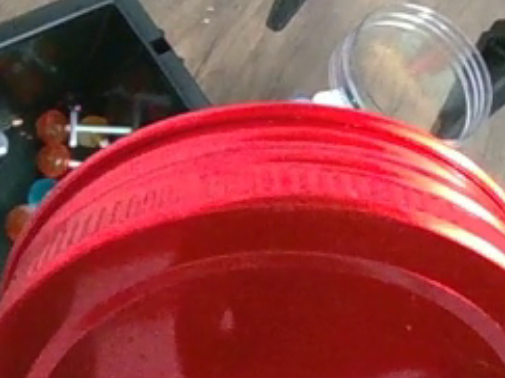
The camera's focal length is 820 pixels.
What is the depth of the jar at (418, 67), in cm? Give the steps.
Actual size ≈ 6.4 cm
Opposite edges: (345, 40), (491, 94)
Size in the image = sqrt((491 - 345)^2 + (94 - 40)^2) = 156 px
Distance from the camera = focal length * actual size / size in the image = 820 * 6.4 / 156 = 33.6 cm
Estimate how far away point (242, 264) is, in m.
0.07
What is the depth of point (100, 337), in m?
0.08
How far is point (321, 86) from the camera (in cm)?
44.3
